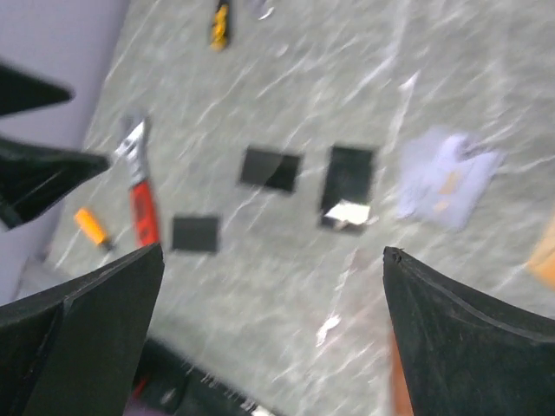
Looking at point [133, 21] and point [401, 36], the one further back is point [133, 21].
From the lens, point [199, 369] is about 50 cm away.
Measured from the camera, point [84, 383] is 9 cm away.
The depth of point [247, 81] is 52 cm.
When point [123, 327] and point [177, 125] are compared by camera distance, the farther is point [177, 125].
